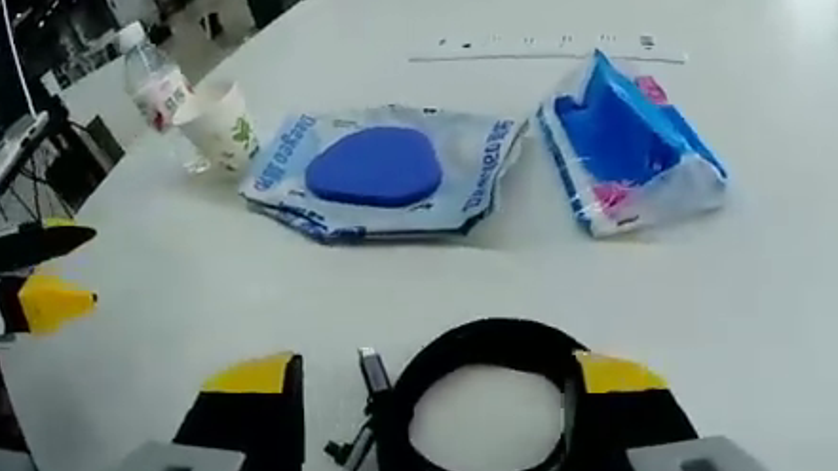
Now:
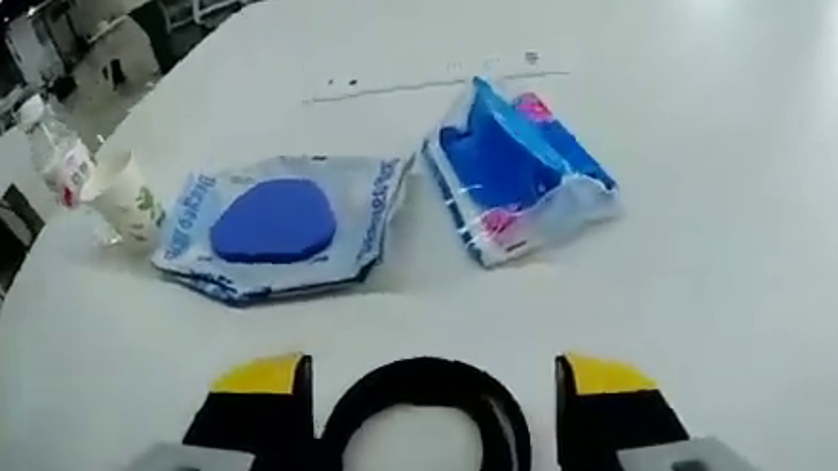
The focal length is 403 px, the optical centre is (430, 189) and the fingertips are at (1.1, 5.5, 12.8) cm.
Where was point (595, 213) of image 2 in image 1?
[705, 201]
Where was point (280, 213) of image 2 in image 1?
[383, 158]
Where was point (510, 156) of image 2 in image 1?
[626, 132]
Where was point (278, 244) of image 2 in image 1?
[378, 187]
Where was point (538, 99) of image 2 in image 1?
[655, 83]
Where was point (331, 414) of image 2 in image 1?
[408, 366]
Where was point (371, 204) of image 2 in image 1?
[482, 160]
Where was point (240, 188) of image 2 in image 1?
[342, 132]
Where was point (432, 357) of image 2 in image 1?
[524, 320]
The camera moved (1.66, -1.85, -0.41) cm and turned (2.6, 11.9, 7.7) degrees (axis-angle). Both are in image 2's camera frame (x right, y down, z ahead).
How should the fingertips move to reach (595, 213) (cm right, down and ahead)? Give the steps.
Same point in image 1: (705, 201)
Lens distortion: too large to triangulate
Depth by eye ≈ 23.3 cm
Right of the camera ≈ 10.1 cm
Down from the camera ≈ 1.5 cm
Offset = (right, down, depth) − fingertips = (10.1, 1.5, 23.3) − (1.1, 5.5, 12.8) = (9.0, -4.0, 10.5) cm
Between the fingers? no
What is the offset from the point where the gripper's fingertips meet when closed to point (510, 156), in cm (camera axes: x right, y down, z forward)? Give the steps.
Same point in image 1: (626, 132)
Lens distortion: too large to triangulate
Depth by eye ≈ 25.9 cm
Right of the camera = (x − centre x) × depth ÷ focal length = (510 − 430) × 25.9 ÷ 403 = 5.1 cm
Down from the camera = (y − centre y) × depth ÷ focal length = (156 − 189) × 25.9 ÷ 403 = -2.1 cm
Offset = (right, down, depth) − fingertips = (5.1, -2.1, 25.9) − (1.1, 5.5, 12.8) = (4.0, -7.6, 13.1) cm
Between the fingers? no
